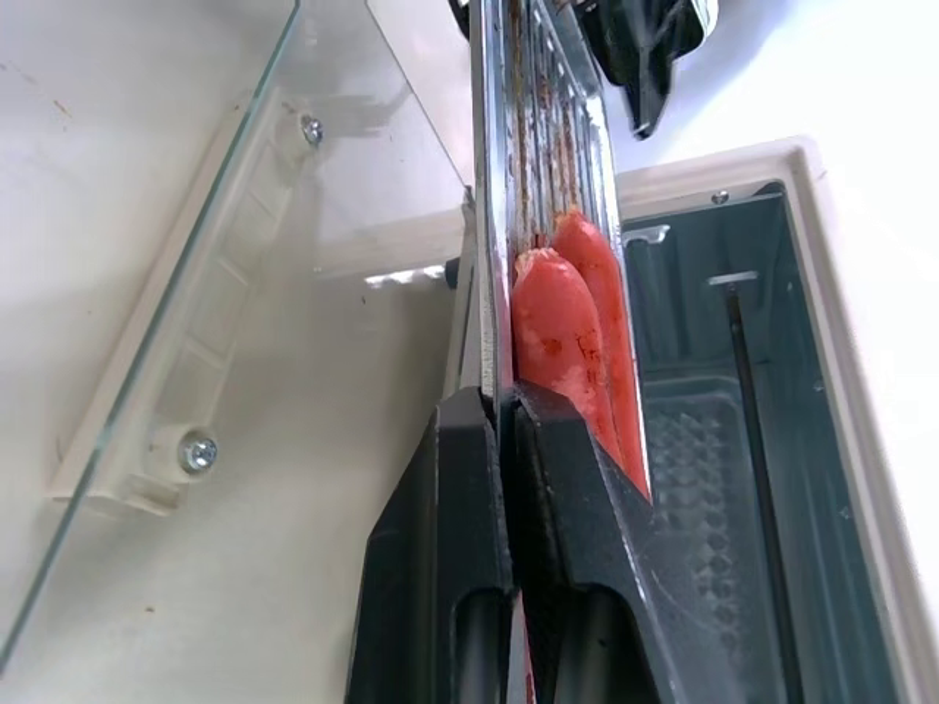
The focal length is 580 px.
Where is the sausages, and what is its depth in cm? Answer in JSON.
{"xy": [564, 338], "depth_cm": 10.2}
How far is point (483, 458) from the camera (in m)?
0.070
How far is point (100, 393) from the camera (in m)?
0.156
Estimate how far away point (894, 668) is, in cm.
17.1
